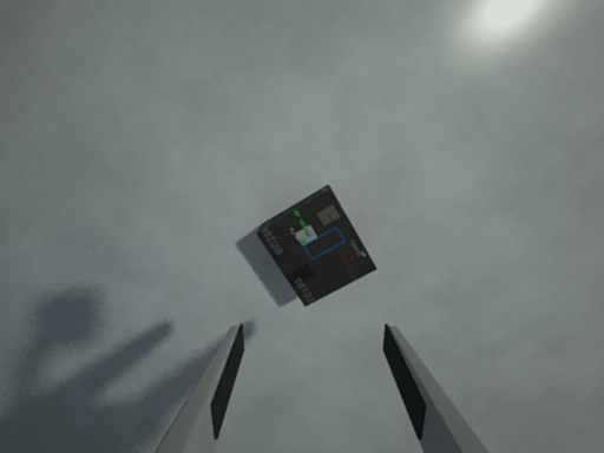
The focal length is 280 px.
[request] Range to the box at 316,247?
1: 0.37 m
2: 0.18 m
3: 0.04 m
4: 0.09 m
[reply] 2
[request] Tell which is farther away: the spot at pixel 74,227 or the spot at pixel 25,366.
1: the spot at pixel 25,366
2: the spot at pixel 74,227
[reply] 1
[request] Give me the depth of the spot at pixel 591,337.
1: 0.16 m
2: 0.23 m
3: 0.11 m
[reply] 2
